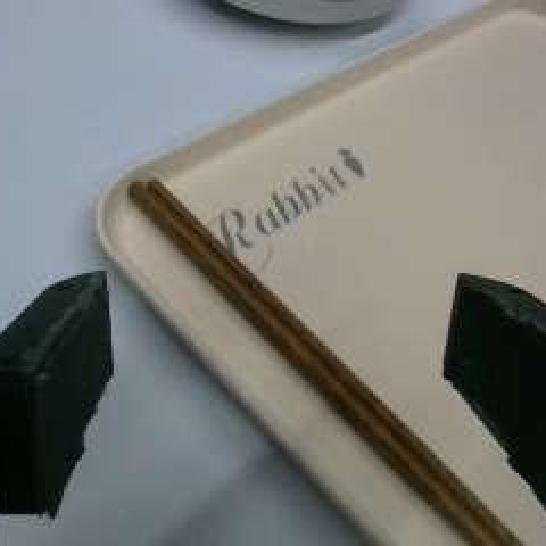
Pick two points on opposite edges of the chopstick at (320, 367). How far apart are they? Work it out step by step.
True size: about 1.3 cm
Endpoints: (307, 382), (332, 356)
Size in pixels = sqrt((332 - 307)^2 + (382 - 356)^2) = 36 px
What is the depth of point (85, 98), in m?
0.263
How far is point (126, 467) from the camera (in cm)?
15.2
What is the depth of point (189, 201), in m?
0.220
